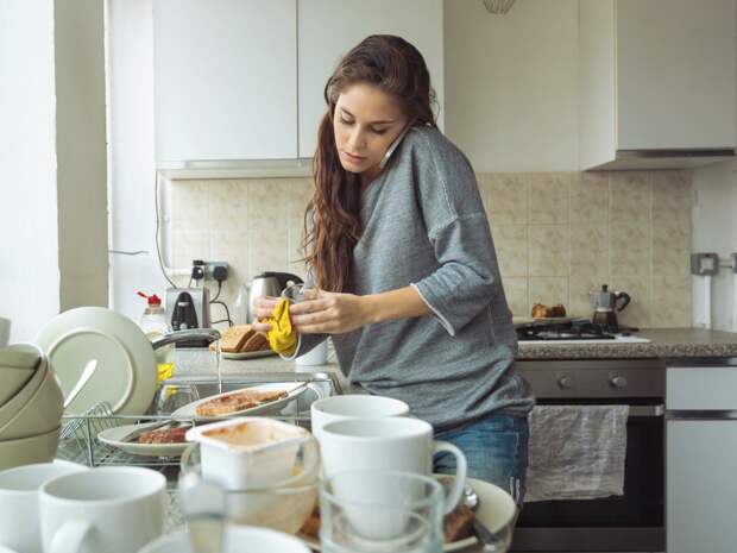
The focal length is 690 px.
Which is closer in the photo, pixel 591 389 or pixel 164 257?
pixel 591 389

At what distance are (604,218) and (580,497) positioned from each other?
1134mm

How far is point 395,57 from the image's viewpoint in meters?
1.16

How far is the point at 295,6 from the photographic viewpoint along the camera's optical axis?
2.41 m

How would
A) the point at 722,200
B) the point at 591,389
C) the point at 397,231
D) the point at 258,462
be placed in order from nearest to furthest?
the point at 258,462 → the point at 397,231 → the point at 591,389 → the point at 722,200

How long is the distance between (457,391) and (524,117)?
190 cm

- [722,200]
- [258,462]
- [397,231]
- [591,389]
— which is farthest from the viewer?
[722,200]

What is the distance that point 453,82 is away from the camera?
2.76m

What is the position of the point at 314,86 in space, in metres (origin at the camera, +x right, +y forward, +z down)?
(-0.19, 2.42, -0.66)

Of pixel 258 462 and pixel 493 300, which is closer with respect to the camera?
pixel 258 462

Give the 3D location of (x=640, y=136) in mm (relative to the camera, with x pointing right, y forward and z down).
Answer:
(935, 2381, -483)

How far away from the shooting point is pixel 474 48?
9.06ft

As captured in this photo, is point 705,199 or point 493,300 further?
point 705,199

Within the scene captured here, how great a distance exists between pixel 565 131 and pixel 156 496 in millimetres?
2618

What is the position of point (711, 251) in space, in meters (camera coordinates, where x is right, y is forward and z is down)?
(1.34, 2.71, -0.10)

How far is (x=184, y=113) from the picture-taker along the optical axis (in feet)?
7.92

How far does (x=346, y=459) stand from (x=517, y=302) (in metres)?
2.34

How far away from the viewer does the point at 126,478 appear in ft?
1.57

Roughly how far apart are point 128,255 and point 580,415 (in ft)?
5.99

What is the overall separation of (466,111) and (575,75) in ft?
1.51

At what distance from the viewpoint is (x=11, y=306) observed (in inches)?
53.7

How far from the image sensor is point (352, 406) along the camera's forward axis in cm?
62

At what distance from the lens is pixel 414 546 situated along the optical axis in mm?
397
